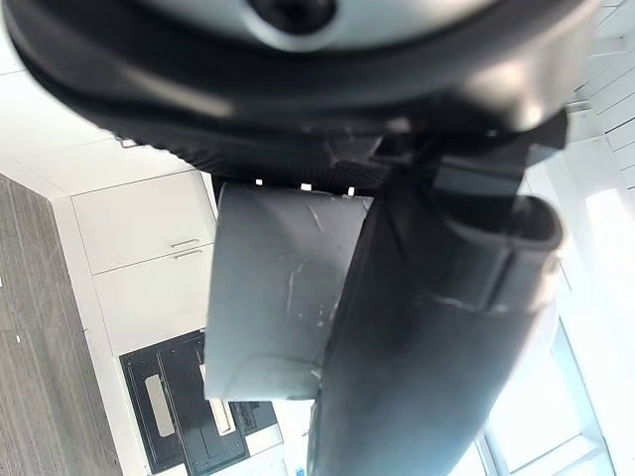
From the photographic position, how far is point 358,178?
85 millimetres

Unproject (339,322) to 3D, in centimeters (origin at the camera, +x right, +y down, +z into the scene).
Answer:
(0.2, 1.7, 7.1)

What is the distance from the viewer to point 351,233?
0.087 meters

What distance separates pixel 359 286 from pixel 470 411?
0.109 ft

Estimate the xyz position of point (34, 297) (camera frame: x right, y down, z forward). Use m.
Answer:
(-1.131, 0.183, 1.142)

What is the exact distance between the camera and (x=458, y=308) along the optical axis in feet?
0.167

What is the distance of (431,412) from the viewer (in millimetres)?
62

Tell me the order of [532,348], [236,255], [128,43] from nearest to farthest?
[128,43]
[532,348]
[236,255]

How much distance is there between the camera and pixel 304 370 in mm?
83

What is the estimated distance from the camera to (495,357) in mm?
54

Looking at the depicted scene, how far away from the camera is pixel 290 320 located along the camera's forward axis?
0.083 m

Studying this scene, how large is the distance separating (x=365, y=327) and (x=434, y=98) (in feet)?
0.141

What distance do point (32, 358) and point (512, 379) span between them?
148.6 cm

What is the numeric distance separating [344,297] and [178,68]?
5.2cm

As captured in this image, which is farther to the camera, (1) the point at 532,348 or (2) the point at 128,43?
(1) the point at 532,348

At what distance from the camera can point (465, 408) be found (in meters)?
0.060

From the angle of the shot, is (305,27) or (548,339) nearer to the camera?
(305,27)

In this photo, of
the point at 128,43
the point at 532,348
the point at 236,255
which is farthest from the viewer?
the point at 236,255

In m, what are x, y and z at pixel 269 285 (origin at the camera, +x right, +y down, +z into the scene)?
(-0.017, 0.010, 0.084)

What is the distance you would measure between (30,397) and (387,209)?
142.8 centimetres

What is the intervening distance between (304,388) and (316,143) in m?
0.066

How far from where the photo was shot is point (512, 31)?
3.9cm
